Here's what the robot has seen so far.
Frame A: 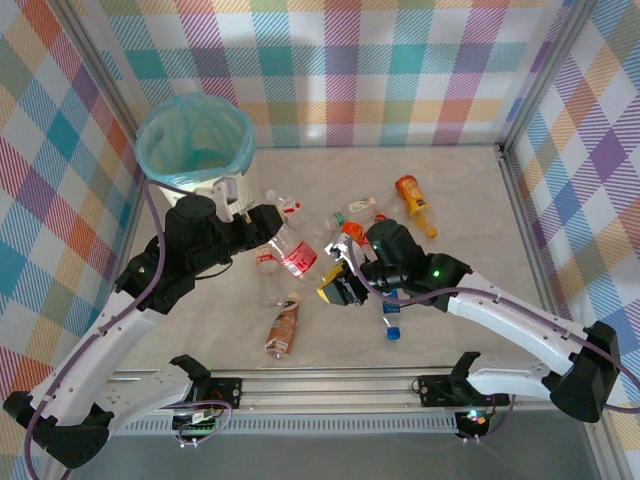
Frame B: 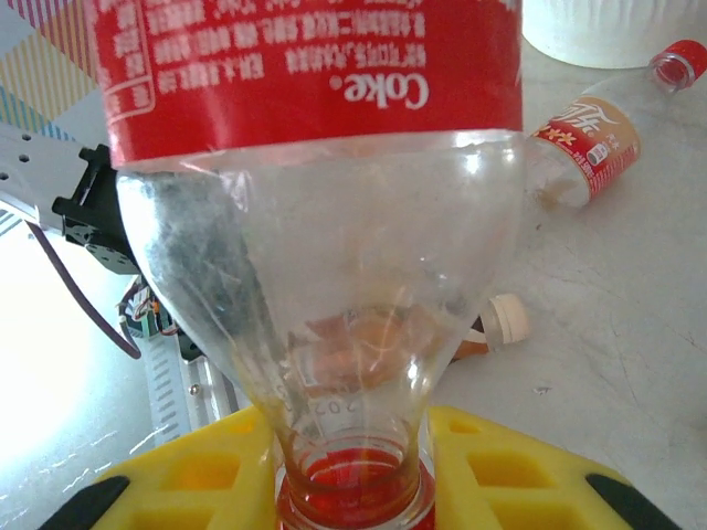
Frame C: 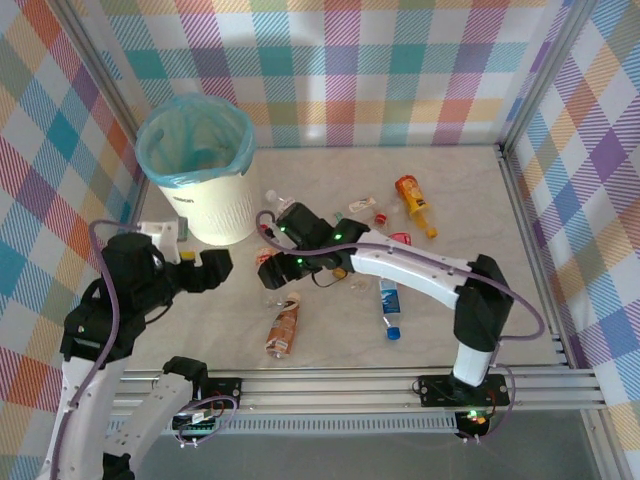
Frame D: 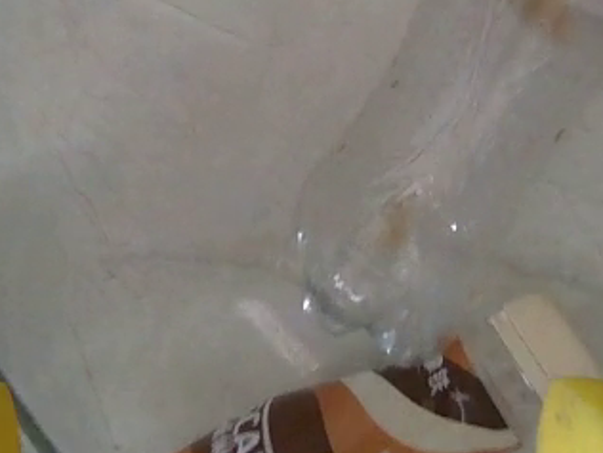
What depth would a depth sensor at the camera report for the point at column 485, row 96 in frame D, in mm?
213 mm.
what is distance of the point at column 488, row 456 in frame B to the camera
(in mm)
70 mm from the camera.
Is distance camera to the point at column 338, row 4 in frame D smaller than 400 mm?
yes
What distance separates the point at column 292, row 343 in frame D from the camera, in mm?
That's 275 mm.
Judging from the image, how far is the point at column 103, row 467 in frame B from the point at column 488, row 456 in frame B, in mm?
roughly 437 mm
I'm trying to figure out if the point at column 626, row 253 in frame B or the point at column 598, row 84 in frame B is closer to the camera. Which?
The point at column 626, row 253 in frame B is the nearer one.
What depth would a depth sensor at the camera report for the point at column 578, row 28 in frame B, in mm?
That's 345 mm.
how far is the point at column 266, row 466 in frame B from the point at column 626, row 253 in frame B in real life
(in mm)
Estimated: 310 mm.
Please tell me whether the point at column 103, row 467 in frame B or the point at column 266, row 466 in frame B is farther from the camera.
That's the point at column 103, row 467 in frame B.
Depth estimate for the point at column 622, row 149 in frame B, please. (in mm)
It's roughly 280 mm from the lens.
